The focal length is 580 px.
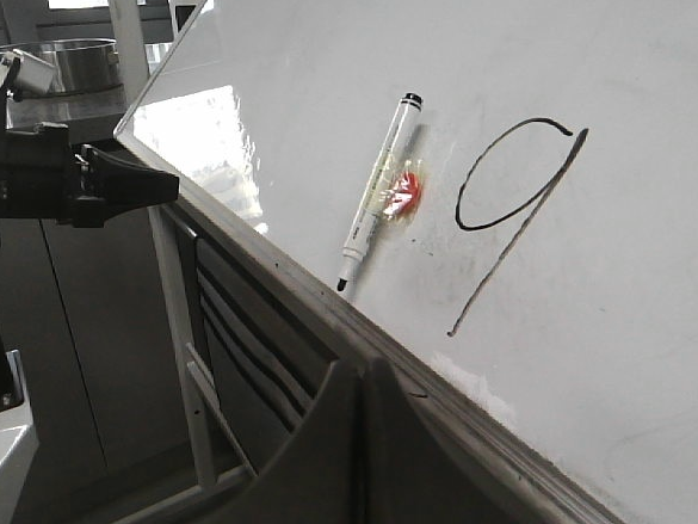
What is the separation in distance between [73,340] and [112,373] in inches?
4.18

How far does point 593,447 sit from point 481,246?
119mm

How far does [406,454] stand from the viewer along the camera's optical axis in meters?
0.079

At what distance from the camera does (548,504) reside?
239 mm

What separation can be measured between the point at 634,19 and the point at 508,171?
0.104 m

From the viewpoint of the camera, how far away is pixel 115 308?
1.139 metres

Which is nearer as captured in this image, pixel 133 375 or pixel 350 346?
pixel 350 346

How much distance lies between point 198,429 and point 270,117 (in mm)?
835

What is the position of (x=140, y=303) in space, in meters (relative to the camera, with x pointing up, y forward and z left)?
(-0.081, 1.158, 0.407)

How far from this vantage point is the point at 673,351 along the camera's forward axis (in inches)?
9.24

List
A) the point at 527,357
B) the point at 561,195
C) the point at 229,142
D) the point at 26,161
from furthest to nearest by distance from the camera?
the point at 229,142 → the point at 26,161 → the point at 561,195 → the point at 527,357

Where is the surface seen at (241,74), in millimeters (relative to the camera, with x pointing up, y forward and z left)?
(205, 639, 118)

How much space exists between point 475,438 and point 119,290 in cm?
99.2

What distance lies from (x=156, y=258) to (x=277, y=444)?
62.3 cm

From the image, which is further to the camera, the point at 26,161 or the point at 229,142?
the point at 229,142

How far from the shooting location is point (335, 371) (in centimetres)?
10.5

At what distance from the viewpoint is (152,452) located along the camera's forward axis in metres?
1.288

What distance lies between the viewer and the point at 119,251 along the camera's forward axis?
3.613 feet

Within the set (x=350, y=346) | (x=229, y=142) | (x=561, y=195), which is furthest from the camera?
(x=229, y=142)

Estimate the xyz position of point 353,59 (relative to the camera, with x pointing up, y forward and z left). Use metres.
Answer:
(0.173, 0.495, -0.004)

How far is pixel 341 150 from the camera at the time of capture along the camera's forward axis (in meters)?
0.451

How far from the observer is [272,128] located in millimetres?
545
